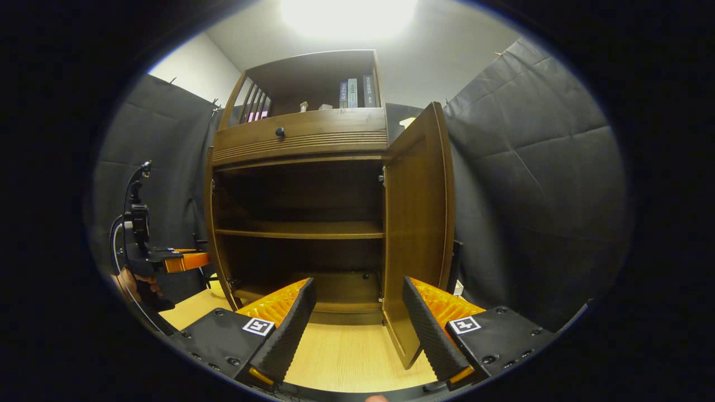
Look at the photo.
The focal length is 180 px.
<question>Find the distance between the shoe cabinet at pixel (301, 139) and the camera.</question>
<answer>about 43 centimetres</answer>
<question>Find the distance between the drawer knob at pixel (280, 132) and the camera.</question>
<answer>about 41 centimetres</answer>
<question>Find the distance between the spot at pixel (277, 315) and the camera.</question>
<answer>about 8 centimetres</answer>
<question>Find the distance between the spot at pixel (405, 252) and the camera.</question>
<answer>about 29 centimetres</answer>
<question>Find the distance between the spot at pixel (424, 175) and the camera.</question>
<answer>about 20 centimetres</answer>
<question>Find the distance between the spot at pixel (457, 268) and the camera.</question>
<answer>about 19 centimetres</answer>
